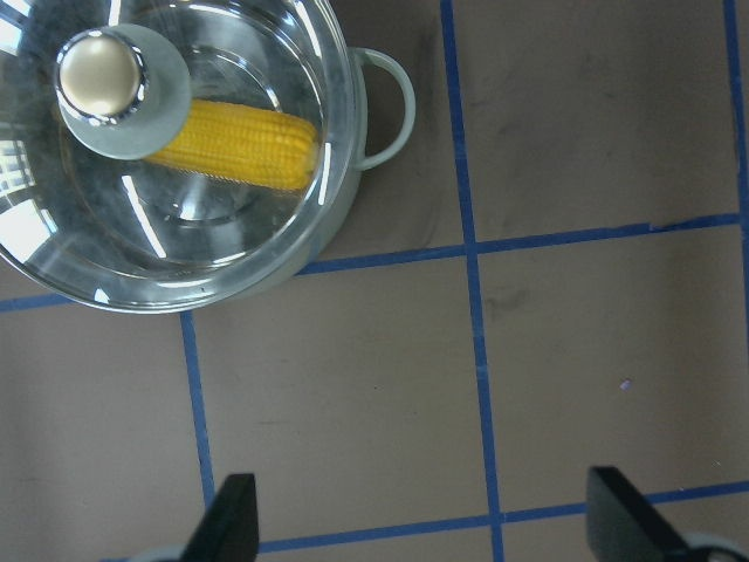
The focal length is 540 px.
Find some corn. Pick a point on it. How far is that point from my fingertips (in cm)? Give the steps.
Where the fingertips would meet: at (418, 480), depth ≈ 16.0 cm
Corn: at (227, 141), depth ≈ 35.1 cm
Ahead = object depth − fingertip depth = 35.1 − 16.0 = 19.1 cm
Right of the fingertips ≈ -11.1 cm
Down from the fingertips ≈ -14.8 cm
Straight-line distance = √(ahead² + right² + down²) = √(19.1² + (-11.1)² + (-14.8)²) = 26.6 cm
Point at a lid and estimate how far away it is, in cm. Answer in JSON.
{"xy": [121, 231], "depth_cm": 37.1}
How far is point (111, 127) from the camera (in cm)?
26.0
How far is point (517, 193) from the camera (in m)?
0.447
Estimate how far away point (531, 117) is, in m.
0.443
